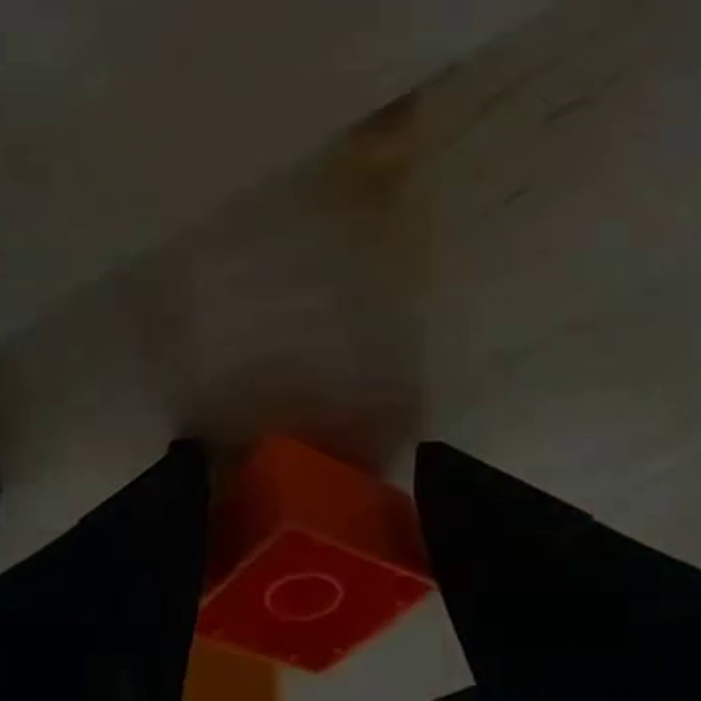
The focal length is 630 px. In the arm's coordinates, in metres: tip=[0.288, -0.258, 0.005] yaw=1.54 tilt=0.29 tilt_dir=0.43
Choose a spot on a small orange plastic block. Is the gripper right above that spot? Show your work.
Small orange plastic block: at (310, 583)
Spot straight below the gripper: (317, 466)
Offset right in the picture ≈ -0.004 m
Offset up in the picture ≈ -0.008 m
Picture right, in the arm's axes = (cos(yaw), sin(yaw)) = (cos(1.54), sin(1.54)) = (0.031, 1.000)
Picture up, in the arm's axes = (-sin(yaw), cos(yaw)) = (-1.000, 0.031)
Move = offset right × picture right + offset up × picture up = -0.004 × (0.031, 1.000) + (-0.008) × (-1.000, 0.031) = (0.008, -0.004) m
Goal = tip + move = (0.288, -0.258) + (0.008, -0.004) = (0.296, -0.262) m
Distance to move = √(0.008² + (-0.004)²) = 0.009 m
Lined up (within 0.02 m)? 0.009 < 0.02, so yes
